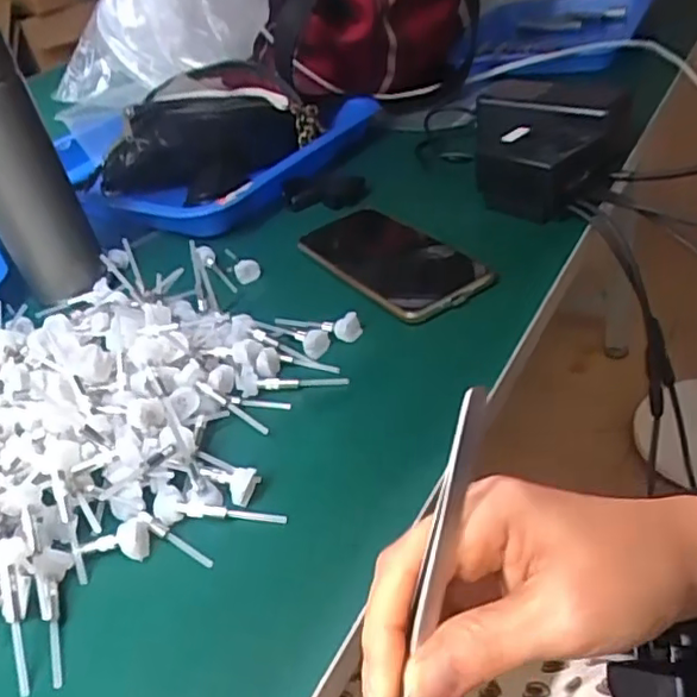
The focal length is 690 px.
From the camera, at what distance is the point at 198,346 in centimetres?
44.0

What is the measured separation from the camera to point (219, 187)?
69.0cm

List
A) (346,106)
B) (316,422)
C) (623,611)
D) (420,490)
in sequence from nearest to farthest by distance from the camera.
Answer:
(623,611)
(420,490)
(316,422)
(346,106)

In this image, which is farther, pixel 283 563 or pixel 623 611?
pixel 283 563

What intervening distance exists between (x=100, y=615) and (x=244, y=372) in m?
0.164

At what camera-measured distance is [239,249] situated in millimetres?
582

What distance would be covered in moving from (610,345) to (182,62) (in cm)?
104.9

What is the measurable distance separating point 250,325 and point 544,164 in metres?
0.244

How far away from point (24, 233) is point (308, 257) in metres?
0.228

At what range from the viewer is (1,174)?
52.0cm

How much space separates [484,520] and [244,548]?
0.145 metres

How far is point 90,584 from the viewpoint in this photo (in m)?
0.333

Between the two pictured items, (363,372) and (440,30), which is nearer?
(363,372)

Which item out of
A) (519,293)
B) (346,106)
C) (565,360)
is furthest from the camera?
(565,360)

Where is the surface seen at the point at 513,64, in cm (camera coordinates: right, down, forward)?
(17.6, -30.3, 73.5)

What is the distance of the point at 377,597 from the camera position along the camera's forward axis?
227 mm

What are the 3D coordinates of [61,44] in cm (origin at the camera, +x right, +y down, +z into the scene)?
(-82.7, -87.5, 198.3)

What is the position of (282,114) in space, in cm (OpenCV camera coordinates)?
(-6.4, -22.5, 66.2)

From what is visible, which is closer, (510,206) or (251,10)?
(510,206)

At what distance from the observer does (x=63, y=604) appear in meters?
0.329

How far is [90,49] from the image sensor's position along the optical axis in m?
1.018

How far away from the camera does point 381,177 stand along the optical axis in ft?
2.079

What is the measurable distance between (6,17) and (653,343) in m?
2.353
